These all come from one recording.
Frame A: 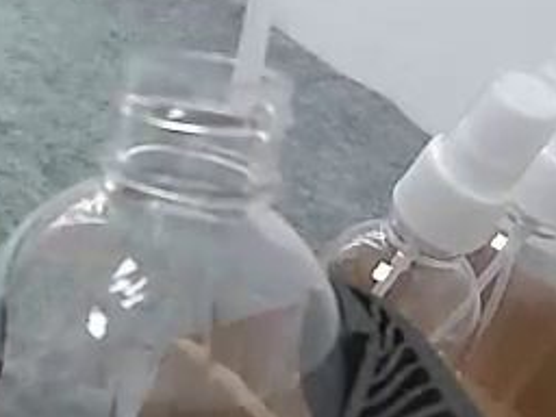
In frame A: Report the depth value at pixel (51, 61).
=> 42.6 centimetres
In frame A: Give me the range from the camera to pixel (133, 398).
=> 10.8 centimetres
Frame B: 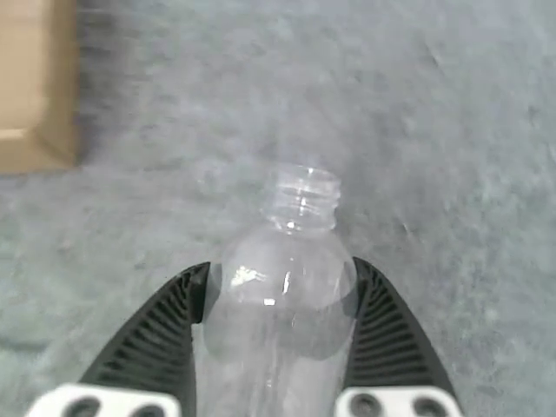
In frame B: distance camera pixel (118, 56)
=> 23.2 centimetres
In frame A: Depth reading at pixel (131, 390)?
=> 10.8 centimetres
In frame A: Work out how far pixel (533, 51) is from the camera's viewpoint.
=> 50.7 centimetres
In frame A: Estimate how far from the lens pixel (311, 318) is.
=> 11.7 centimetres
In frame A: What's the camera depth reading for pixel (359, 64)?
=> 57.2 centimetres
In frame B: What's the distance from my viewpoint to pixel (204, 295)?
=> 12.5 centimetres
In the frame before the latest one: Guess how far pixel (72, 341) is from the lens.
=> 10.8 centimetres
